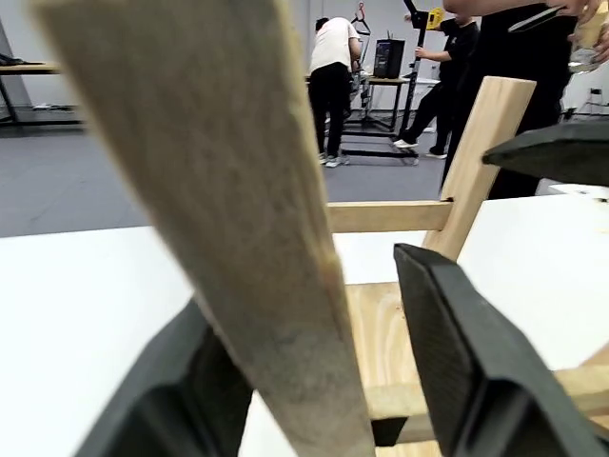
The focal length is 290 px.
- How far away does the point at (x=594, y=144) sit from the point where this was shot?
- 114 mm
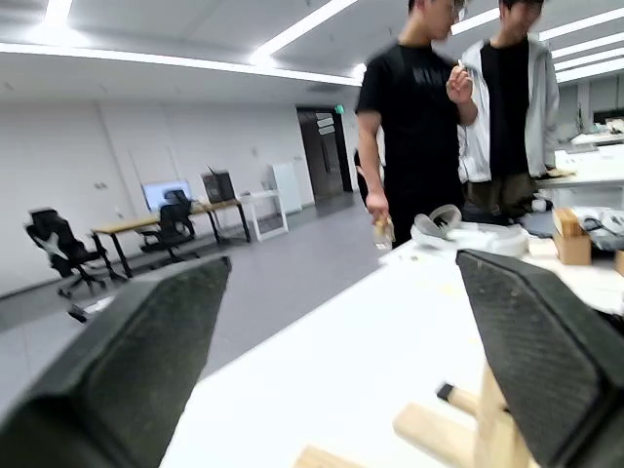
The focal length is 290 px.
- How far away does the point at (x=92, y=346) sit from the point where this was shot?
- 51 mm
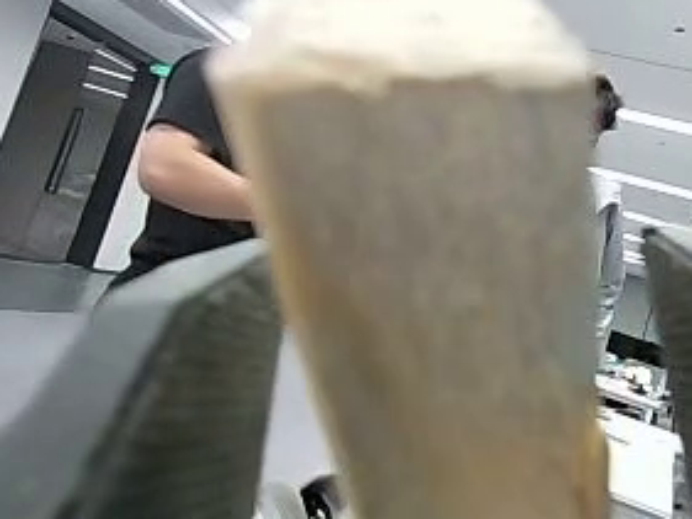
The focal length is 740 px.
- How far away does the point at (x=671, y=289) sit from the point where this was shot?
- 86 mm
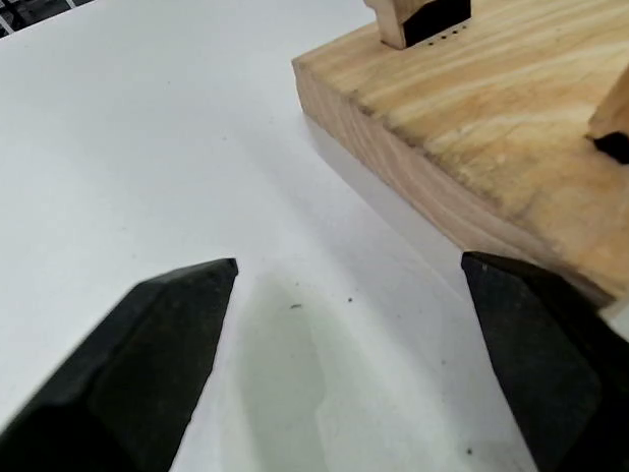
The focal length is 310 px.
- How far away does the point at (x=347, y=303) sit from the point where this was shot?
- 103 mm
